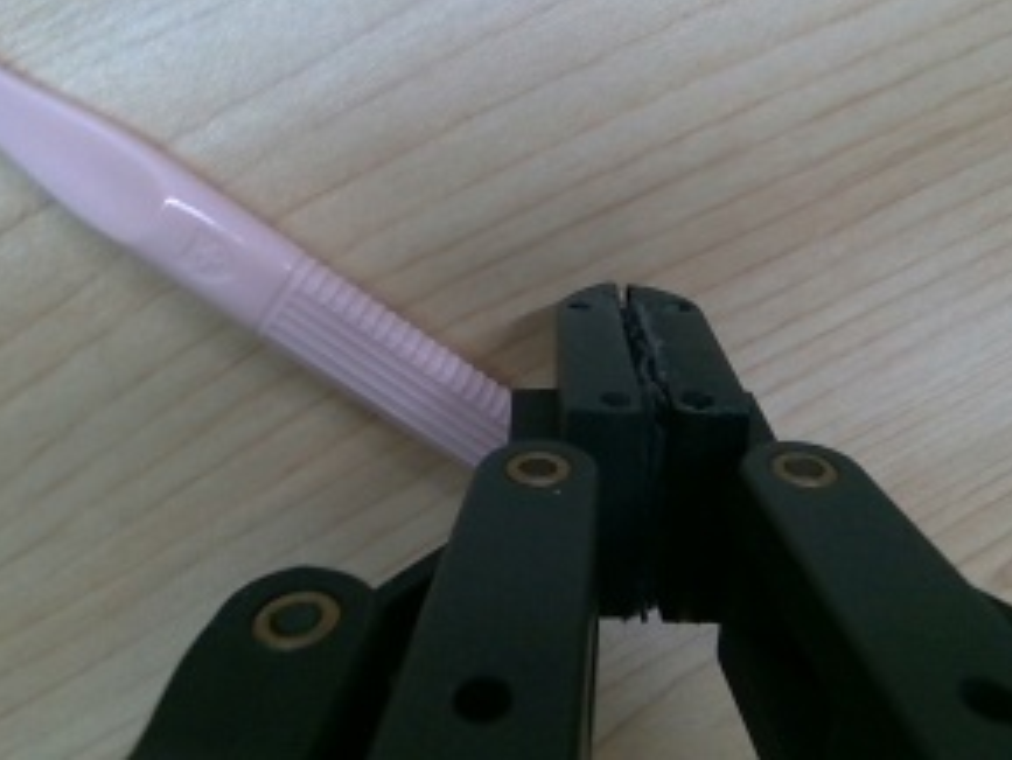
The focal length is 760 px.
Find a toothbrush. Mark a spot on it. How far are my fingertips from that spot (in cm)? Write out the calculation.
Where the fingertips would meet: at (614, 353), depth ≈ 11.2 cm
Toothbrush: at (117, 180), depth ≈ 9.4 cm
Forward = object depth − fingertip depth = 9.4 − 11.2 = -1.8 cm
Right of the fingertips ≈ -6.3 cm
Down from the fingertips ≈ -2.2 cm
Distance = √(forward² + right² + down²) = √((-1.8)² + (-6.3)² + (-2.2)²) = 6.9 cm
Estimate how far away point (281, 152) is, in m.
0.10
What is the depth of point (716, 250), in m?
0.11
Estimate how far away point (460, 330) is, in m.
0.11
